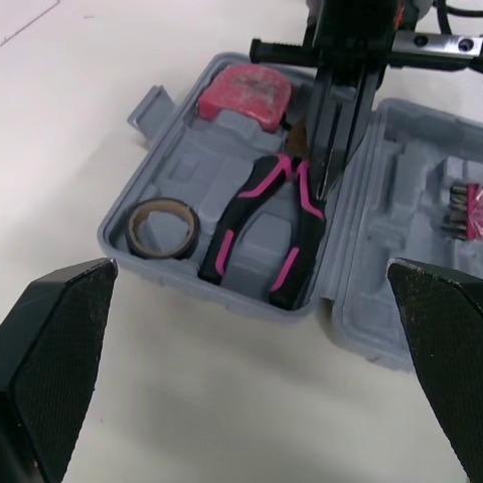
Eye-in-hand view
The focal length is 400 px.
**Question:** If you push the black tape roll at [163, 205] toward the centre of the photo, on which side of it are you, right or left?
**Answer:** Left

**Question:** If a sheet were pulled sideways across the picture so it covered the pliers at [273, 170] before the black tape roll at [163, 205], which side would it come from, right or left?
**Answer:** Right

